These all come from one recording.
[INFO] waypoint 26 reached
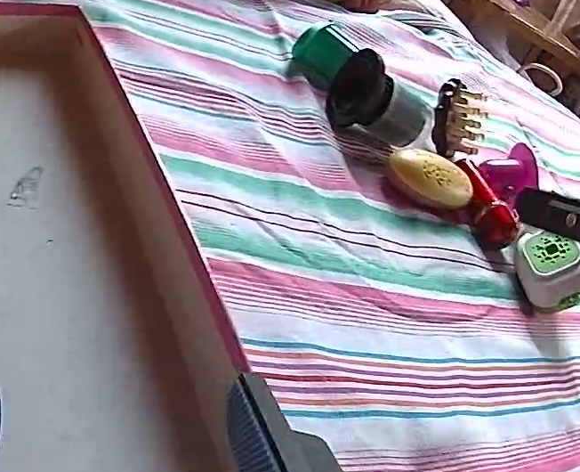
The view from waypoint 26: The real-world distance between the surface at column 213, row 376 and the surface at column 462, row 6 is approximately 1062mm.
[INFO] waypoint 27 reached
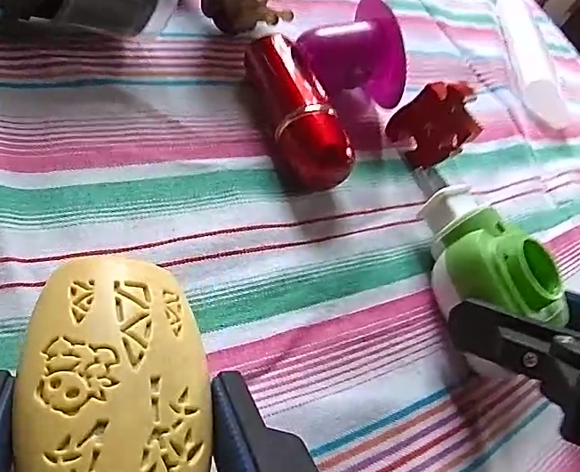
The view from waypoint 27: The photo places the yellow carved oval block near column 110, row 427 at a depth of 93mm.
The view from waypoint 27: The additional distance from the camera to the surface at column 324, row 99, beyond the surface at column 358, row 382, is 36mm.
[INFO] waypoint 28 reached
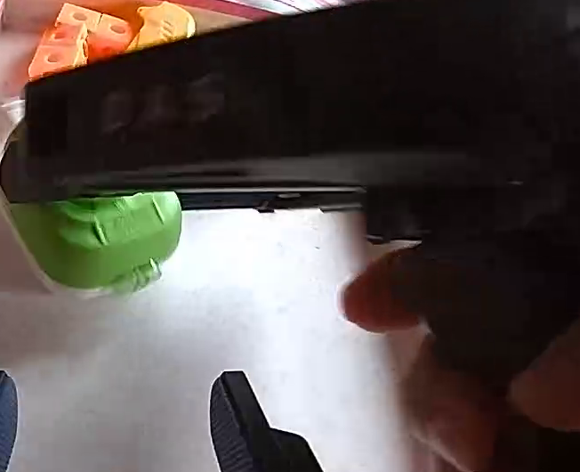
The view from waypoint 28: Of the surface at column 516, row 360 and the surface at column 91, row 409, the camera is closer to the surface at column 516, row 360.
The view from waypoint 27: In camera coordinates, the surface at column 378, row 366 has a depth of 187mm.
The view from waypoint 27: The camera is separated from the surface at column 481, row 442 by 193mm.
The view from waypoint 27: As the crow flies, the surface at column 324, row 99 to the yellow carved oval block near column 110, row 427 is 158mm.
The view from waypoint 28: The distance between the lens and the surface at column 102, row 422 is 151mm.
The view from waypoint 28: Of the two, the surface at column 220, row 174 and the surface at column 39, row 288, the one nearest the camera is the surface at column 220, row 174.
